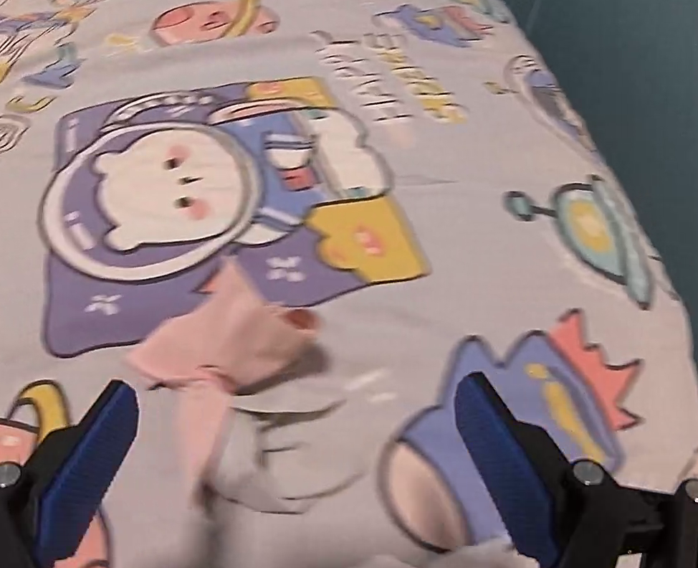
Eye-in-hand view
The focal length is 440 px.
<question>how far past pixel column 281, row 549 is pixel column 28, row 24, depth-wise
Give it in cm. Digits only.</question>
<answer>24.0</answer>
<question>Please report the distance between the lens and pixel column 459, row 246. Give it in cm. Digits only.</question>
<answer>31.2</answer>
<question>How much distance separates the camera from pixel column 628, row 287 (cm)? Digits only.</question>
<answer>32.6</answer>
<question>the depth at pixel column 344, row 466 (cm)? Digits only.</question>
<answer>21.0</answer>
<question>Quick one: depth of pixel column 595, row 114 (cm)? Digits only.</question>
<answer>97.6</answer>
